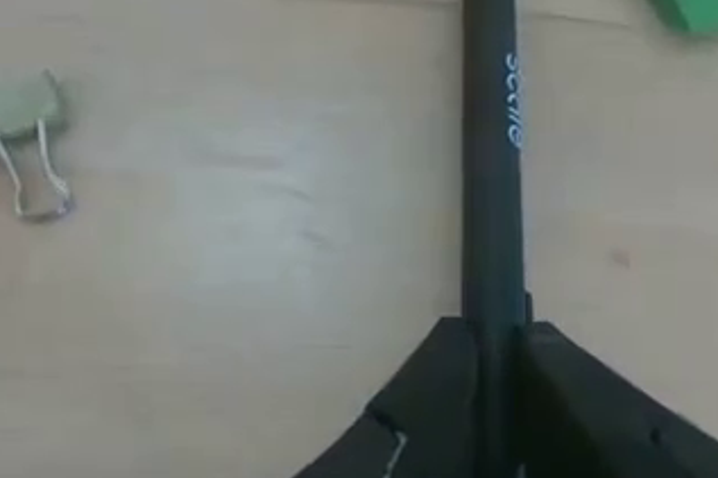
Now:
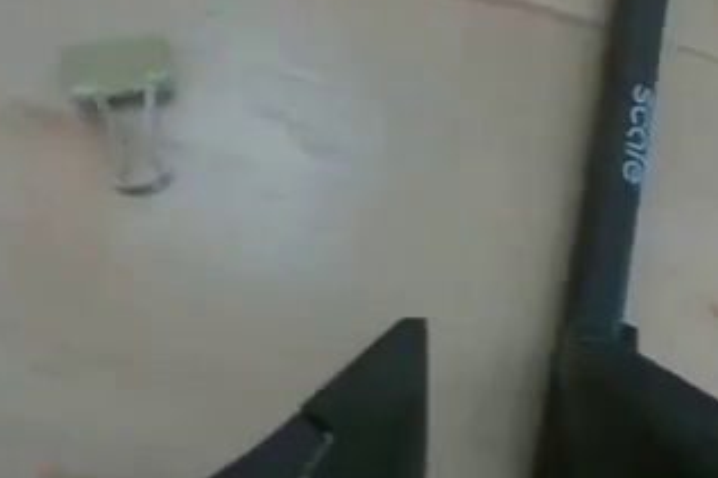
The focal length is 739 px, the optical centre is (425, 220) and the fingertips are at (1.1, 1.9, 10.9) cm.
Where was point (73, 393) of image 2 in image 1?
out of view
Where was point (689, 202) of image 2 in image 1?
[575, 159]
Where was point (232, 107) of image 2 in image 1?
[127, 131]
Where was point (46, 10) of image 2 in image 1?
out of view
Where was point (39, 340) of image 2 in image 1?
out of view
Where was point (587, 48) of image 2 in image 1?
[451, 28]
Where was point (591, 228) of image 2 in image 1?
[478, 195]
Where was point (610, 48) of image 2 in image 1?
[466, 26]
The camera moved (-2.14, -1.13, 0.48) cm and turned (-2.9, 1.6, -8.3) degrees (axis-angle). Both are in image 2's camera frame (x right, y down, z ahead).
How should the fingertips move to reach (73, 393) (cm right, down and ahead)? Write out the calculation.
Same point in image 1: out of view, so can't triangulate
Depth ~ 10.6 cm
Right of the camera = (x - centre x) * depth / focal length = (73 - 425) * 10.6 / 739 = -5.0 cm
Down from the camera = (y - centre y) * depth / focal length = (393 - 220) * 10.6 / 739 = 2.5 cm
From the fingertips = (right, down, depth) - fingertips = (-5.0, 2.5, 10.6) - (1.1, 1.9, 10.9) = (-6.1, 0.6, -0.3) cm
If I closed now, would that point be between the fingertips? no
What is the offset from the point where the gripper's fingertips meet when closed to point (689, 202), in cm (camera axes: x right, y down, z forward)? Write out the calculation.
Same point in image 1: (575, 159)
Lens distortion: small
Corrected for the turn = (575, 159) rotated by (2.9, -1.6, 8.3) degrees = (564, 143)
Parallax in x = 564 - 689 = -125 px
Pixels from centre = 564 - 425 = 139 px
Depth = (focal length * move right - pixels from centre * move ahead) / parallax = (739 * (-2.14) - 139 * 0.48) / (-125) = (-1581.46 - 66.72) / (-125) = -1648.18 / (-125) = 13.2 cm
Right of the camera = (x - centre x) * depth / focal length = (689 - 425) * 13.2 / 739 = 4.7 cm
Down from the camera = (y - centre y) * depth / focal length = (202 - 220) * 13.2 / 739 = -0.3 cm
From the fingertips = (right, down, depth) - fingertips = (4.7, -0.3, 13.2) - (1.1, 1.9, 10.9) = (3.6, -2.2, 2.3) cm
If I closed now, would that point be between the fingertips? no
